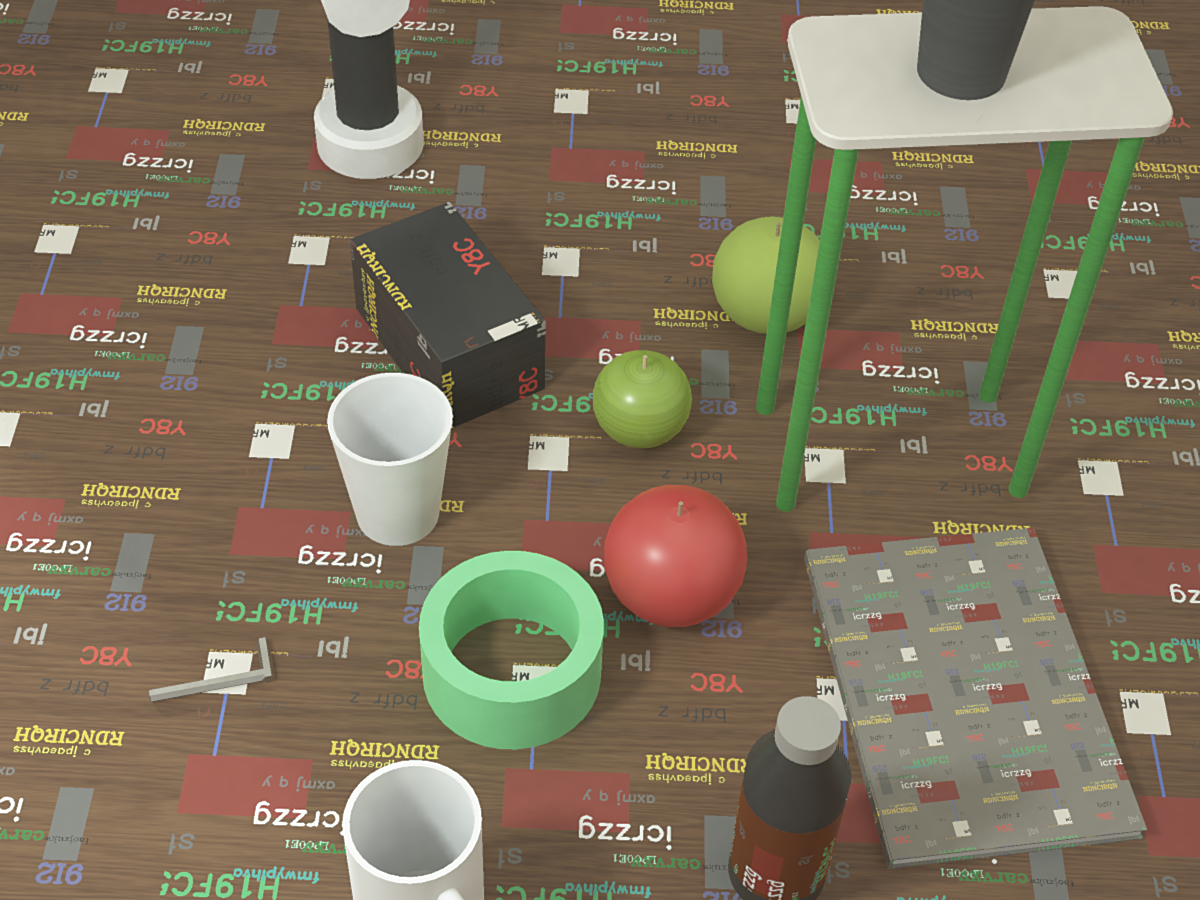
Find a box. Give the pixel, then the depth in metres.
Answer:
(449,311), 1.155 metres

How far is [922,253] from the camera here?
1.299 meters

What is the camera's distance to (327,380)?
1.202 metres

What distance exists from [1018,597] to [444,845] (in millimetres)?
377

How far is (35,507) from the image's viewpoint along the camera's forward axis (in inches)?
44.35

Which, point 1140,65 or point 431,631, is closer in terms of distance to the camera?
point 1140,65

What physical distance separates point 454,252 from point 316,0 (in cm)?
38.4

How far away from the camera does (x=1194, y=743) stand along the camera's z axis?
1043 mm

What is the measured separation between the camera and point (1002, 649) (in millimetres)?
1068

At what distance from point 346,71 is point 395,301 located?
20.9cm

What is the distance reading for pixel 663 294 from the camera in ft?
4.147

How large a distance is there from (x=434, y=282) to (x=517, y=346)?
0.227ft

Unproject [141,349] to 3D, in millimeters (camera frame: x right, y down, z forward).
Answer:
(-302, -66, 1215)

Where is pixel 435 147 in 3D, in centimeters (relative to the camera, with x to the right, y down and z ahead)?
(-12.1, -22.3, 135.6)

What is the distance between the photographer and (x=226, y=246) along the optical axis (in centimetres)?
128.1

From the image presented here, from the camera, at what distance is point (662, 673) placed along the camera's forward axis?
1.062 meters

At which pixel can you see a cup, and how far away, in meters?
(392, 434), 1.117 meters

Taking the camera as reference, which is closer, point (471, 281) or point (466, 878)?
point (466, 878)
